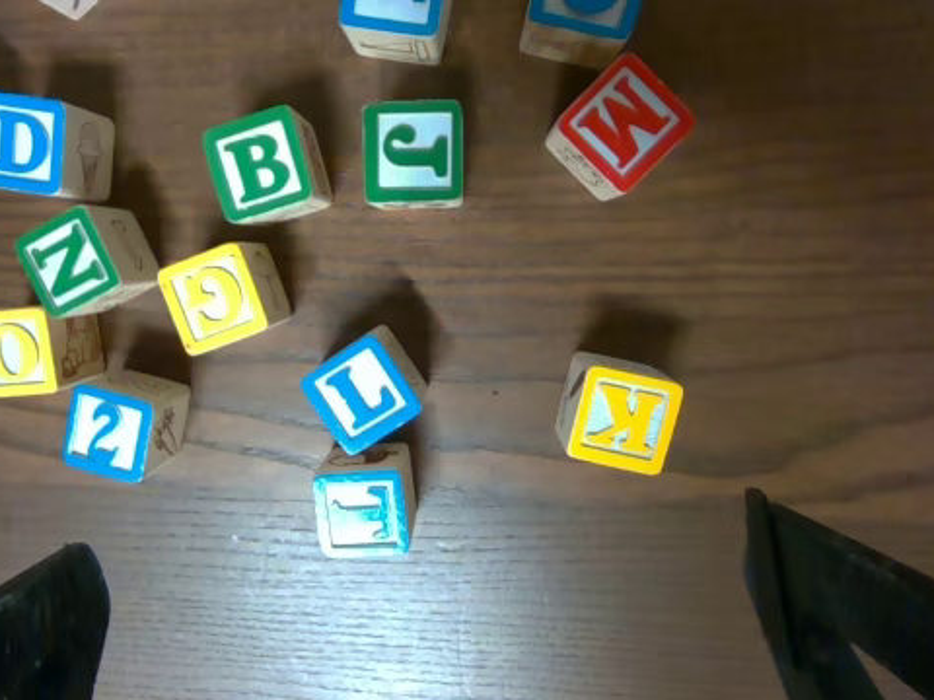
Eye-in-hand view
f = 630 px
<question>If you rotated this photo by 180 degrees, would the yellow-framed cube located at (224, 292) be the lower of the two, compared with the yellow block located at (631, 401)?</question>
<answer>Yes</answer>
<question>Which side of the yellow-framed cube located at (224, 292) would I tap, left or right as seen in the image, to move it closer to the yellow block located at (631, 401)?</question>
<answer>Left</answer>
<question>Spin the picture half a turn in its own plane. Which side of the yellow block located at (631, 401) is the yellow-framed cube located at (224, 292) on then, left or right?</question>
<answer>Right</answer>
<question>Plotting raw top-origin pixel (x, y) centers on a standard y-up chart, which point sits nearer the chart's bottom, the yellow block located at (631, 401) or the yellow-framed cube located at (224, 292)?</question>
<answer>The yellow-framed cube</answer>
